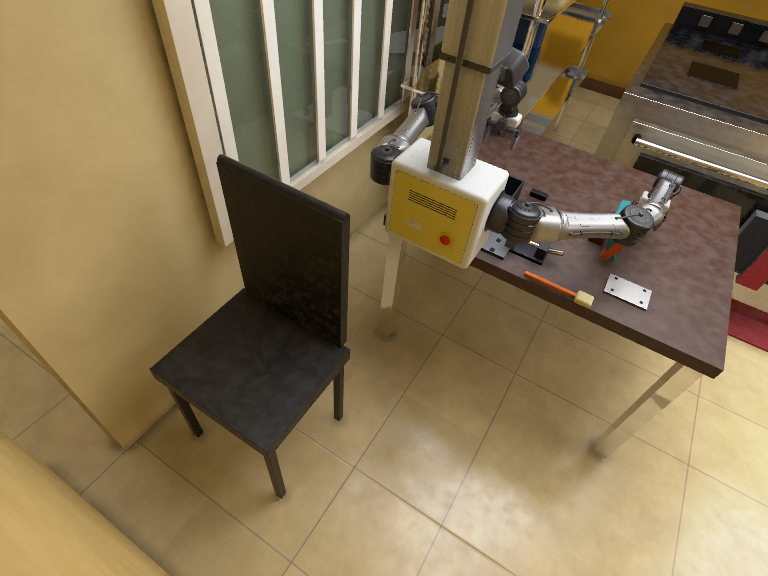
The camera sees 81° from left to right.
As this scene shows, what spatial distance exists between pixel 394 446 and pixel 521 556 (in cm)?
61.4

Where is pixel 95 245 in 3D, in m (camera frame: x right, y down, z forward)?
(-0.820, -0.121, 1.286)

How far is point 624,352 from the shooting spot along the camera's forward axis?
7.656 feet

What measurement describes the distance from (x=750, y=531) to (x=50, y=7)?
278.7 centimetres

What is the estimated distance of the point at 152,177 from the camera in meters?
1.35

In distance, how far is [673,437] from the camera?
2.04 metres

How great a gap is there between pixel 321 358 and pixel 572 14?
3117mm

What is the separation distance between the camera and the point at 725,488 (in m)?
1.90

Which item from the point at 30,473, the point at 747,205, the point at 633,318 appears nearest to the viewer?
the point at 30,473

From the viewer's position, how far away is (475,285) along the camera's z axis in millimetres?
2565

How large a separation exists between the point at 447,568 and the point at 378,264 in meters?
1.53

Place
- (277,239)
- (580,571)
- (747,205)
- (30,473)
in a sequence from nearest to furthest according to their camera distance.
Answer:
(30,473) → (277,239) → (580,571) → (747,205)

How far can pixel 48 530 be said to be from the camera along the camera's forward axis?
52.4cm

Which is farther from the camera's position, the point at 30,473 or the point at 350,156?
the point at 350,156

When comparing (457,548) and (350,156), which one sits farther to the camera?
(350,156)

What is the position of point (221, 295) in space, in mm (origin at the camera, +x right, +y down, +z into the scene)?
(-683, 32, 1899)

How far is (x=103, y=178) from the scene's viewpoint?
121.7cm

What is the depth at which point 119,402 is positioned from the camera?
5.432ft

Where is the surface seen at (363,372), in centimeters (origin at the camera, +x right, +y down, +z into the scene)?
(-9.7, 39.9, 213.5)

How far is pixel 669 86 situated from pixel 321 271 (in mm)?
2042

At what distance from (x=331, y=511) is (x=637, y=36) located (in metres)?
4.57

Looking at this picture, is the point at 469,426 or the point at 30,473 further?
the point at 469,426

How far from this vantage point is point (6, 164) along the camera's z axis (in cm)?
100.6
